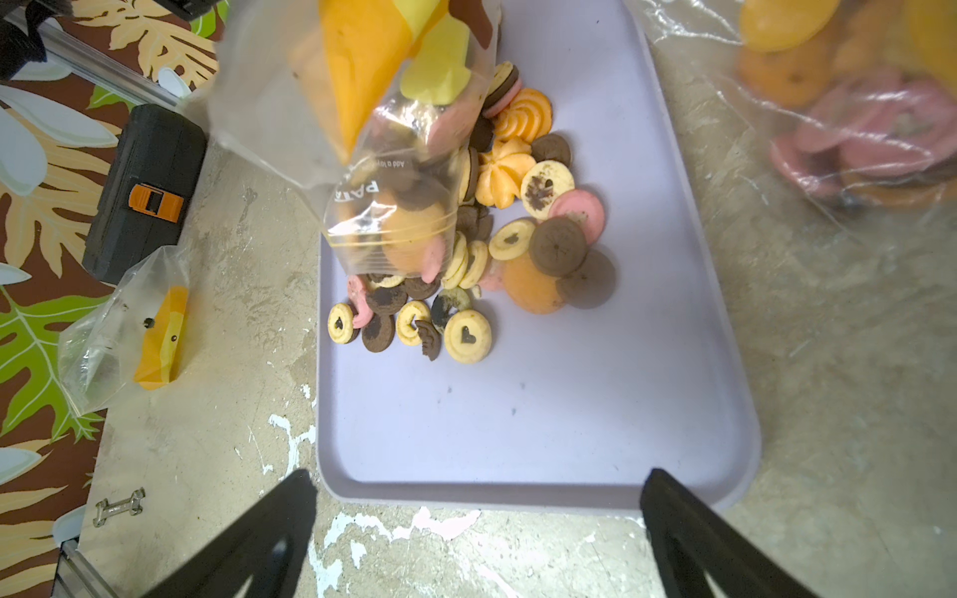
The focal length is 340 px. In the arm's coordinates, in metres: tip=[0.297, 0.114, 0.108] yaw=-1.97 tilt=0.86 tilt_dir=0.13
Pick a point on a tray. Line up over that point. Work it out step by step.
Tray: at (606, 393)
Going straight down, the gripper lands at: (570, 446)
Error right in the picture ≈ 0.020 m
Error up in the picture ≈ 0.026 m
Picture right, in the arm's axes = (cos(yaw), sin(yaw)) = (cos(-1.97), sin(-1.97)) = (-0.389, -0.921)
Picture up, in the arm's axes = (-sin(yaw), cos(yaw)) = (0.921, -0.389)
Move = error right · picture right + error up · picture up = 0.020 · (-0.389, -0.921) + 0.026 · (0.921, -0.389) = (0.016, -0.029) m
Target = tip + move = (0.297, 0.114) + (0.016, -0.029) = (0.313, 0.085) m
Distance to move = √(0.016² + (-0.029)²) = 0.033 m
Lined up already (within 0.02 m)? 0.033 ≥ 0.02, so no
